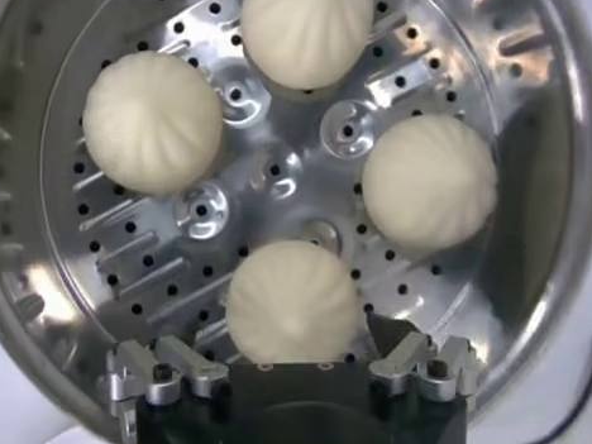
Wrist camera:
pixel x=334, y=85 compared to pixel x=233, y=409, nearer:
pixel x=233, y=409
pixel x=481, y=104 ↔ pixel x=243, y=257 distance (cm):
16.3
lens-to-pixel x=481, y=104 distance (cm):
24.4
